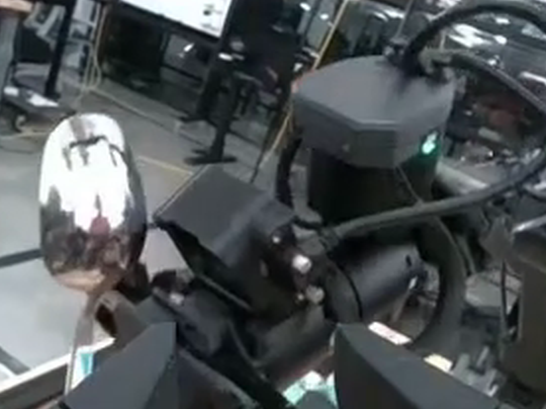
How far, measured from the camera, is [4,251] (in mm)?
2526

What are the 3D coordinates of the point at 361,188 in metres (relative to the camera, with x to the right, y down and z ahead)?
(0.036, -0.006, 0.280)

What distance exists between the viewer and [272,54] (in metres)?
4.450

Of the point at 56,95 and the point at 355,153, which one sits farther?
the point at 56,95

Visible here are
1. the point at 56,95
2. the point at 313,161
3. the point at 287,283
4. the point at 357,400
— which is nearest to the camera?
the point at 357,400

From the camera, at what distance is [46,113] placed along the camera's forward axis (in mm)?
4227

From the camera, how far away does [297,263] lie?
24.6 cm

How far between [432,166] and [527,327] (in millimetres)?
481

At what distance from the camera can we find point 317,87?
28.2 cm

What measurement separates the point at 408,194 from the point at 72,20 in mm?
4544

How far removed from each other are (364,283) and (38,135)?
413.9cm

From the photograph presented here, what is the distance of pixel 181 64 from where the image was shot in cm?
536.8

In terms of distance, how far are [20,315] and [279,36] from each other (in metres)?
2.896

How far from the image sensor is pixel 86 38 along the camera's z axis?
5.245 meters

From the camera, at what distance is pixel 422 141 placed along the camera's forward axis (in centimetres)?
27.4

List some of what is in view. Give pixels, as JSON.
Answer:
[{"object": "shiny silver spoon", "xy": [90, 224]}]

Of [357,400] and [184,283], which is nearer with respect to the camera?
[357,400]

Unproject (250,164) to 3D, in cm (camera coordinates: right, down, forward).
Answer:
(-18.8, -30.0, 497.8)
